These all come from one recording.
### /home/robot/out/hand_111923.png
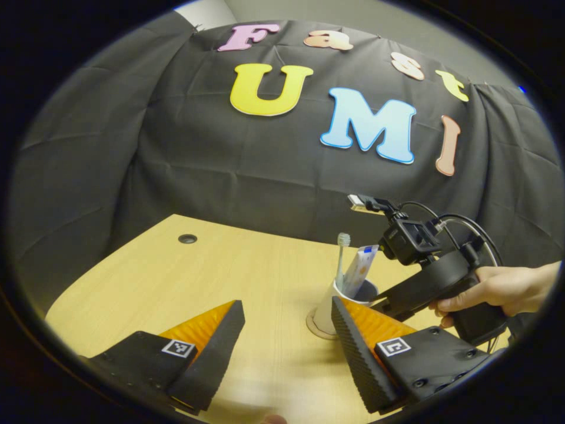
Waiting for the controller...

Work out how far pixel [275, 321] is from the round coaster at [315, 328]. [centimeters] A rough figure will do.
8 centimeters

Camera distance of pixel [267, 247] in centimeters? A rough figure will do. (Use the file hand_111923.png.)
64 centimeters

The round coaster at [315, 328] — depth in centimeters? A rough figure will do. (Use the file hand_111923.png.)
30 centimeters

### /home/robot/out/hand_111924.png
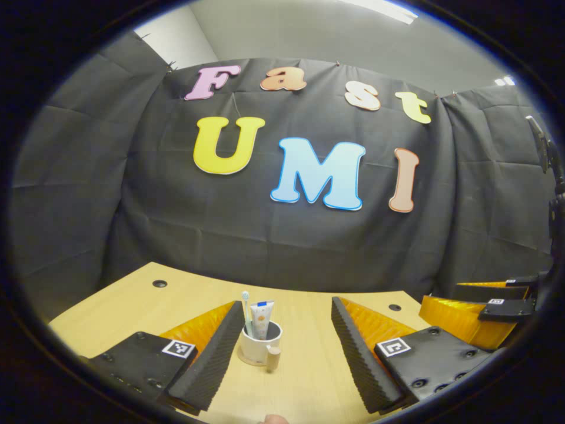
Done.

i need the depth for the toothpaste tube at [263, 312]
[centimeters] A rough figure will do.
32 centimeters

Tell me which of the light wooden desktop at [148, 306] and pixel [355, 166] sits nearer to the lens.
The light wooden desktop at [148, 306]

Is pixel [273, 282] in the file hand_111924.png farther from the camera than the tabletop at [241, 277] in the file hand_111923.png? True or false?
True

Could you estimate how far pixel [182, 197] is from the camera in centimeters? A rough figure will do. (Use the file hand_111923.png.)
81 centimeters

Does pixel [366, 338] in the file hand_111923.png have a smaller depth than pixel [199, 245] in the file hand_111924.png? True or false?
True

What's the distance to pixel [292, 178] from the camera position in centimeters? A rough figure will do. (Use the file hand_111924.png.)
82 centimeters

